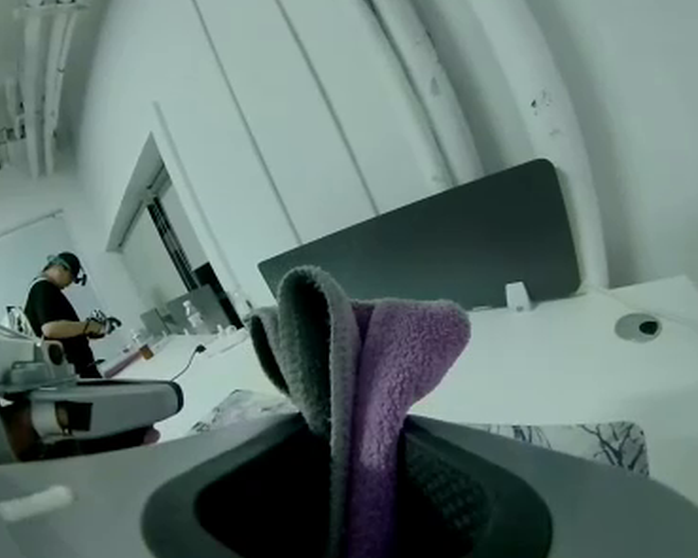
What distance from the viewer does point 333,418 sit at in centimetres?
8.1

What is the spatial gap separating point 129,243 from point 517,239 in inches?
119.04

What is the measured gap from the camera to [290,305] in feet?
0.33

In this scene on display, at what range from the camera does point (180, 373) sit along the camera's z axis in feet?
3.35

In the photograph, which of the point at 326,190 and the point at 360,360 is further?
the point at 326,190

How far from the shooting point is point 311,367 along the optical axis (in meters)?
0.09

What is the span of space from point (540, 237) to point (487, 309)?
185 mm

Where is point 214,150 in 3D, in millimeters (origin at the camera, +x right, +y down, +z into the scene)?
(-491, -468, 935)

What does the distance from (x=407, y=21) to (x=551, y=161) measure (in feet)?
1.21

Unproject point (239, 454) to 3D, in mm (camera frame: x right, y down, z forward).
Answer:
(-28, 45, 64)

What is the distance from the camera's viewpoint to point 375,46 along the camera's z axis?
1.461ft

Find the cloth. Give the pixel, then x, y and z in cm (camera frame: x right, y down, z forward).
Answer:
(364, 367), at (0.5, 2.9, 9.2)

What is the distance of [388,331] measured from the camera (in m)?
0.10

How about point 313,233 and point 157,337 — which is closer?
point 313,233

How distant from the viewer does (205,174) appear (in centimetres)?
102.7

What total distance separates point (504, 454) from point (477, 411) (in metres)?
0.33

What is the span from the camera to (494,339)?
44.9 centimetres
